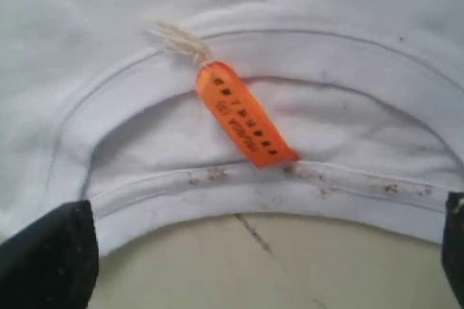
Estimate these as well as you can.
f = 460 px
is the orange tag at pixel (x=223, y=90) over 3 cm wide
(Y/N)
N

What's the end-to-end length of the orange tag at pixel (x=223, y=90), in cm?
4.2 cm

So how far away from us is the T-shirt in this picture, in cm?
15.2 cm

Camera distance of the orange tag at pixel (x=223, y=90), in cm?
15.7 cm

